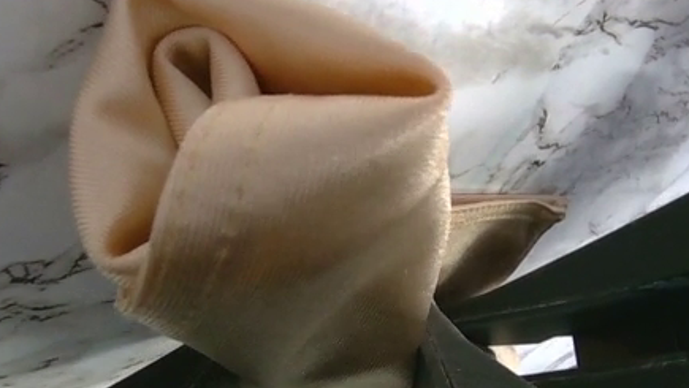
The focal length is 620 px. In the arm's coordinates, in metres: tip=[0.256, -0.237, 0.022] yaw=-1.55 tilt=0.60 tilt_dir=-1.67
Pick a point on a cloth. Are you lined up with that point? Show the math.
Cloth: pixel (266, 213)
Going straight down, the gripper lands at: (311, 272)
Error right in the image ≈ -0.019 m
Error up in the image ≈ 0.070 m
Image right, in the arm's axes = (cos(yaw), sin(yaw)) = (cos(-1.55), sin(-1.55)) = (0.021, -1.000)
Image up, in the arm's axes = (-sin(yaw), cos(yaw)) = (1.000, 0.021)
Move = error right · image right + error up · image up = -0.019 · (0.021, -1.000) + 0.070 · (1.000, 0.021) = (0.070, 0.020) m
Target = tip + move = (0.256, -0.237) + (0.070, 0.020) = (0.326, -0.217) m
Distance to move = √(0.070² + 0.020²) = 0.073 m
Lined up (within 0.02 m)? 0.073 ≥ 0.02, so no
